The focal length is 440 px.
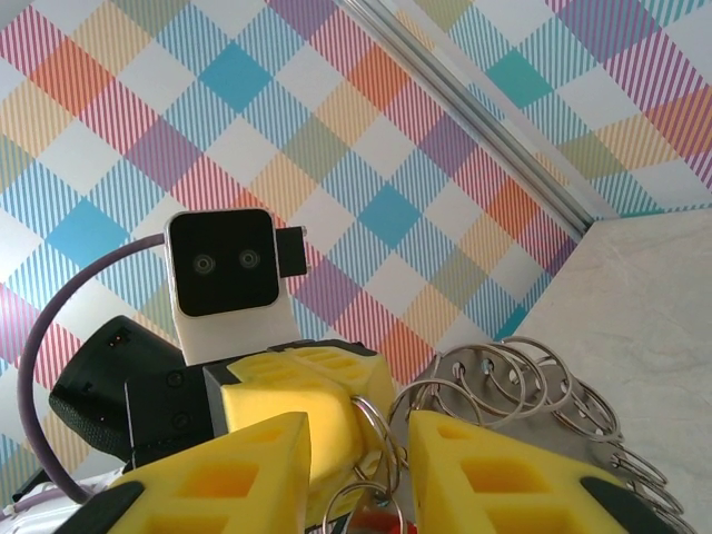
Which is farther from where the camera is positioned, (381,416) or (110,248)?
(110,248)

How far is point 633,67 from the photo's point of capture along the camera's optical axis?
1.761 ft

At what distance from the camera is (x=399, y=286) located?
78.8 cm

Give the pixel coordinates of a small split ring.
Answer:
(362, 506)

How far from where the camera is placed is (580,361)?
1.965 ft

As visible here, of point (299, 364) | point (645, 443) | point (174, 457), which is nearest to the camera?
point (174, 457)

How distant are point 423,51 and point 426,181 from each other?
8.98 inches

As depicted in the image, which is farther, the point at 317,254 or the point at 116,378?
the point at 317,254

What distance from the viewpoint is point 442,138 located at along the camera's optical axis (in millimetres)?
806

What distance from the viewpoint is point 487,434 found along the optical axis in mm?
77

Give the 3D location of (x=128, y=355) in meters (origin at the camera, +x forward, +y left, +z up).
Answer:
(0.230, 0.118, -0.046)

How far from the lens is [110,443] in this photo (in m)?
0.229

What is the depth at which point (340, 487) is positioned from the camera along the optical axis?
105 mm

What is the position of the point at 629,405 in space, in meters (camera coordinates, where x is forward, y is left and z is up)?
(0.492, -0.316, -0.156)

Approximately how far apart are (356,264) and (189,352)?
0.605 metres

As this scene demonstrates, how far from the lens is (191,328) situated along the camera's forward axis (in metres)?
0.171

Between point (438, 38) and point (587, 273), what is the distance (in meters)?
0.462

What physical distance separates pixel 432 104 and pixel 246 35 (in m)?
0.345
